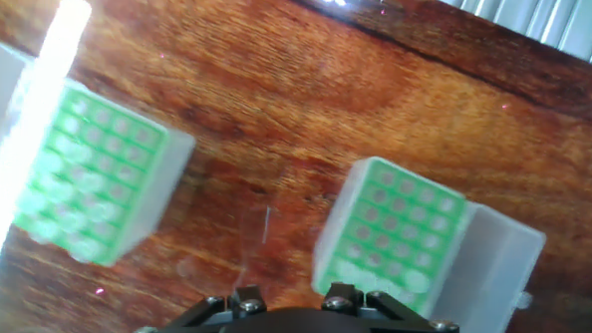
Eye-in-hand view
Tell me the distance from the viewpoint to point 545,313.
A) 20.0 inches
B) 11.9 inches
A)
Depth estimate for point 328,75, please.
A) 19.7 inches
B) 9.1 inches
A)
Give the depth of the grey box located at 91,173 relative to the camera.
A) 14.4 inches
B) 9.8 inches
A)
